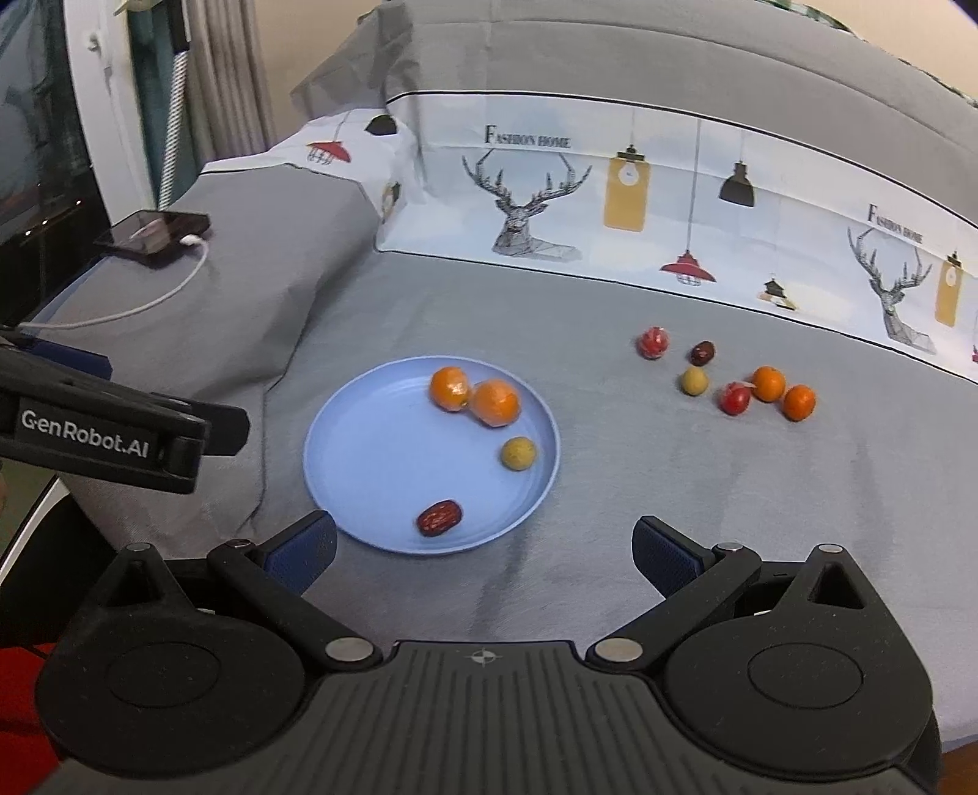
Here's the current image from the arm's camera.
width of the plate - 0.198 meters
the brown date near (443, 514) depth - 0.311 meters
